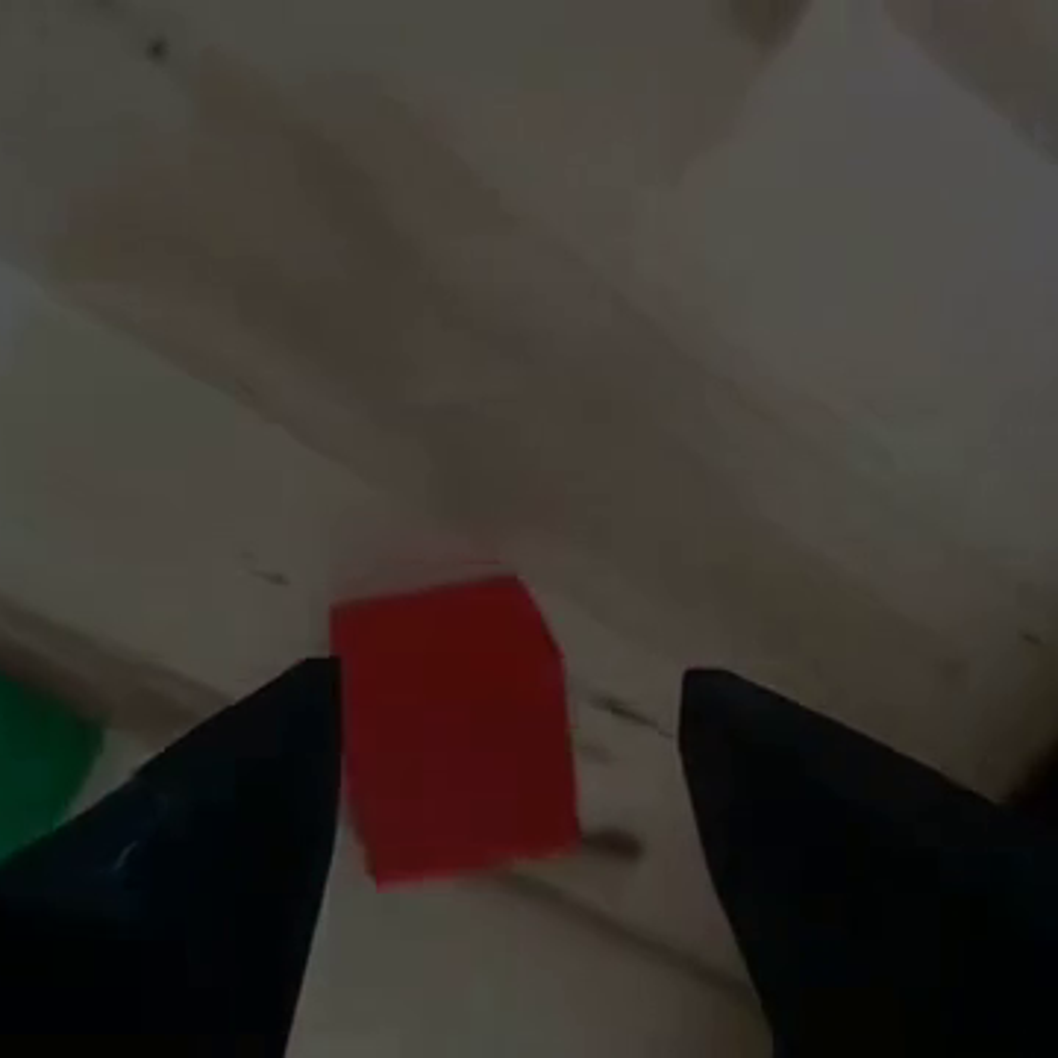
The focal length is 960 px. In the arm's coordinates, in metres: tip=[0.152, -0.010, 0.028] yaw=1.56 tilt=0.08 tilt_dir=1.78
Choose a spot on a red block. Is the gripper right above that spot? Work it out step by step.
Red block: at (459, 753)
Spot straight below the gripper: (483, 575)
Offset right in the image ≈ -0.006 m
Offset up in the image ≈ -0.016 m
Image right, in the arm's axes = (cos(yaw), sin(yaw)) = (cos(1.56), sin(1.56)) = (0.011, 1.000)
Image up, in the arm's axes = (-sin(yaw), cos(yaw)) = (-1.000, 0.011)
Move = offset right * image right + offset up * image up = -0.006 * (0.011, 1.000) + (-0.016) * (-1.000, 0.011) = (0.016, -0.006) m
Target = tip + move = (0.152, -0.010) + (0.016, -0.006) = (0.168, -0.016) m
Length of the move = sqrt(0.016^2 + (-0.006)^2) = 0.017 m
Lined up (within 0.02 m)? 0.017 < 0.02, so yes
